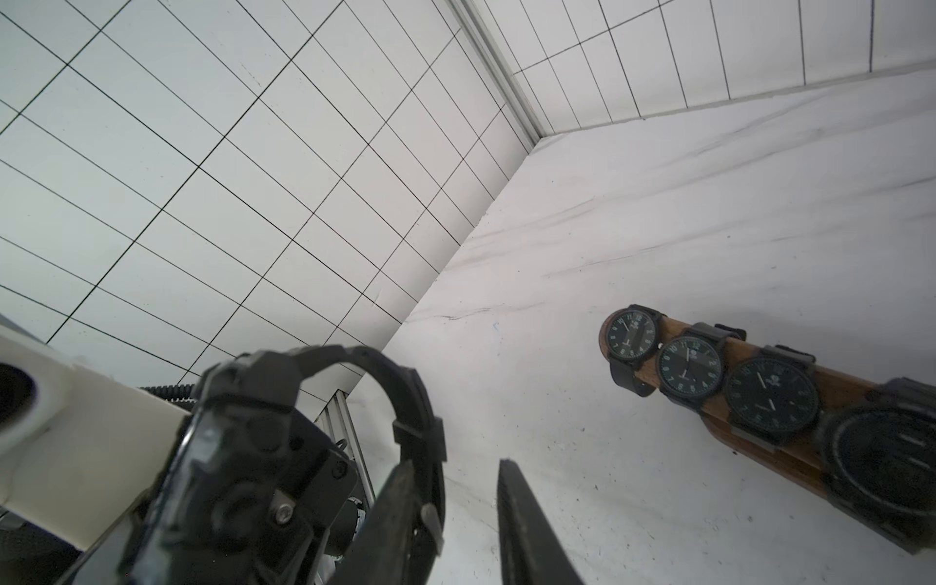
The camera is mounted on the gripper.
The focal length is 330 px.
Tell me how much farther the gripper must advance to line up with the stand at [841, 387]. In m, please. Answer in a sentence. The fingertips would draw level with the stand at [841, 387] after a forward move of 0.076 metres.
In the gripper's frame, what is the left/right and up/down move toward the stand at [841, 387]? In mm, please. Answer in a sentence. The alignment correction needed for the stand at [841, 387] in the gripper's own frame is 208 millimetres right and 35 millimetres down.
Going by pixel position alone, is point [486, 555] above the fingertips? No.
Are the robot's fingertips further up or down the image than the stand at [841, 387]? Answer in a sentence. In the image, the robot's fingertips appear further down.
